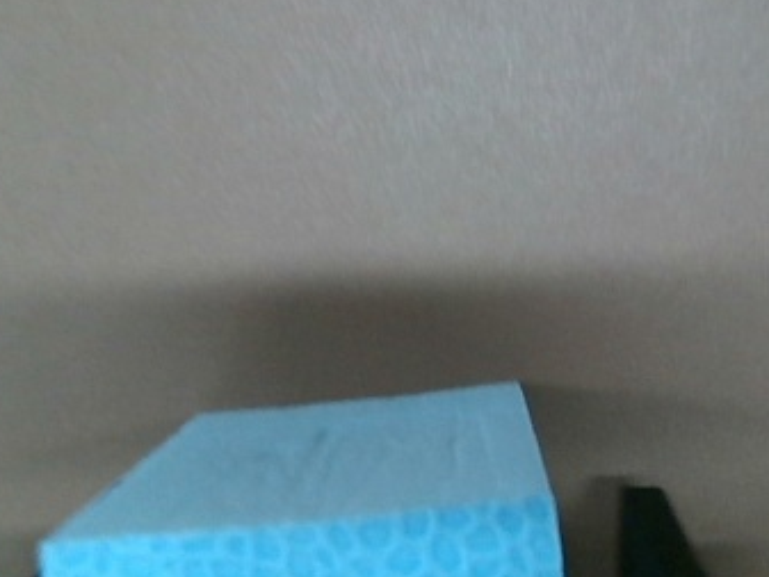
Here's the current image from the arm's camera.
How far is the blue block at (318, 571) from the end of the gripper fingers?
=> Around 66 mm to the blue block at (318, 571).
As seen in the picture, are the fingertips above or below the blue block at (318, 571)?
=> The fingertips appear above the blue block at (318, 571) in the picture.
